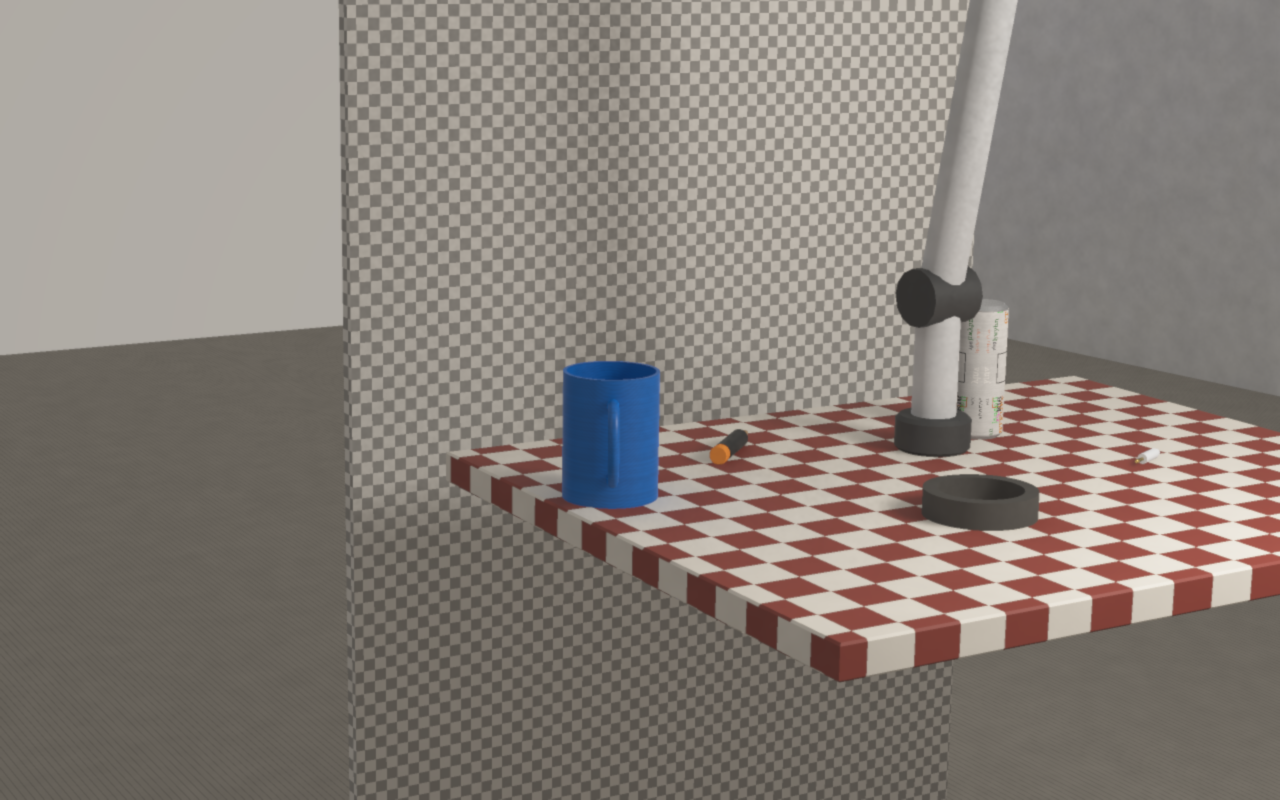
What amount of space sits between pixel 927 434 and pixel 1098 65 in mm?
4311

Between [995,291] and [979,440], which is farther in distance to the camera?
[995,291]

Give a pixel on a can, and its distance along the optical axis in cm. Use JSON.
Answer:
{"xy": [983, 369], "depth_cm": 218.0}

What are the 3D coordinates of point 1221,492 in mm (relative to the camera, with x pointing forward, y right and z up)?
(2013, 528, -84)

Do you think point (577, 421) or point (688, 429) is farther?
point (688, 429)

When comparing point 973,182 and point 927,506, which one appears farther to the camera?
point 973,182

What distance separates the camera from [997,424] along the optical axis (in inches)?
86.61

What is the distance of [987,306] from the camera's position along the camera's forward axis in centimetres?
217.1

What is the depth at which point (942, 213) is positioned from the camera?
2078mm

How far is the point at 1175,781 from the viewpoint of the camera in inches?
127.47

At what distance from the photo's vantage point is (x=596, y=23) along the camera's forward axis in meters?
2.338

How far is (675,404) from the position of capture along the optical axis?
2484 mm

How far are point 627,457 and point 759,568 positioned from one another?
0.209 m

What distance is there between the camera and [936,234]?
2088mm

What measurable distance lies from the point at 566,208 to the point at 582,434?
0.503 m

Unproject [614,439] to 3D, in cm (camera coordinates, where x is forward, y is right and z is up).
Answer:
(187.5, -2.2, -3.3)

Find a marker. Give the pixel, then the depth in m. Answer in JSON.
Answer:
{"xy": [728, 446], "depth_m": 2.090}

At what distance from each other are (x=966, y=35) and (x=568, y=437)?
52.3cm

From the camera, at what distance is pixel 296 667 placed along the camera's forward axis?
3.660 m
